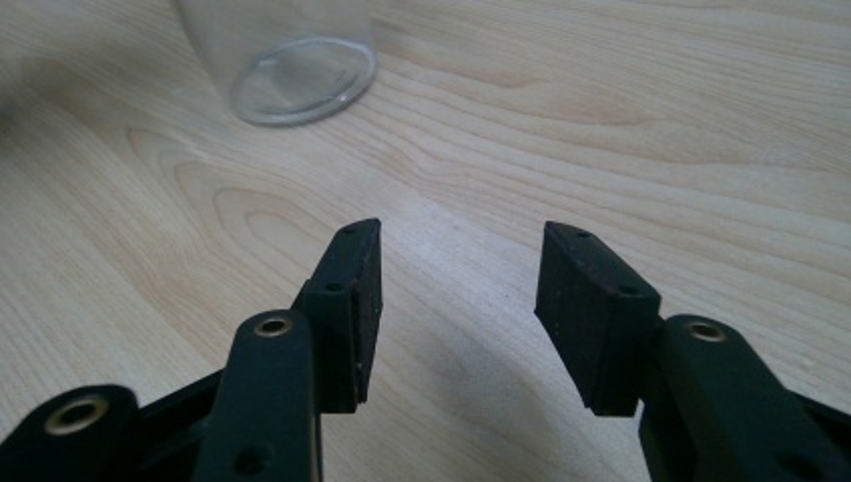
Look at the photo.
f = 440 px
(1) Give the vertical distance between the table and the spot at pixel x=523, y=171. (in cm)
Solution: about 0.0 centimeters
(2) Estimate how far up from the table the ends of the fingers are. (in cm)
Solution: about 2.8 centimeters
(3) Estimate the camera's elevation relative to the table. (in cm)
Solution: about 12.3 centimeters
